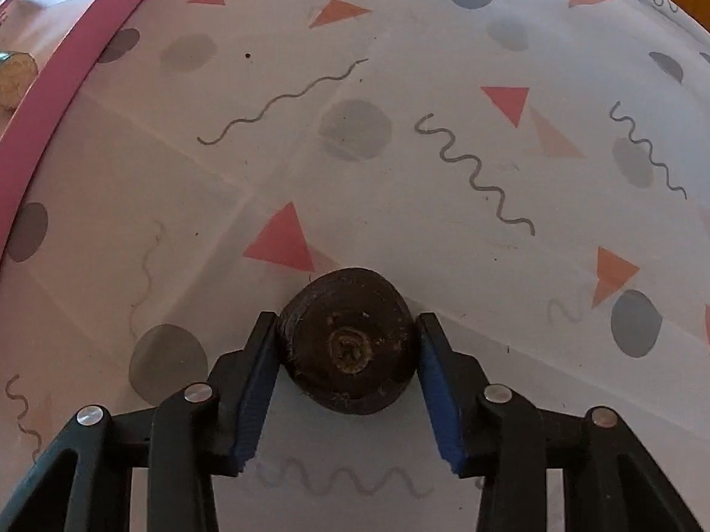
true distance the pink-rimmed tray @ (66,16) to the dark round fruit @ (346,331) (inches): 11.8
the dark round fruit @ (346,331) width, estimated (inches): 1.6
more distant: the dark round fruit @ (346,331) or the pink-rimmed tray: pink-rimmed tray
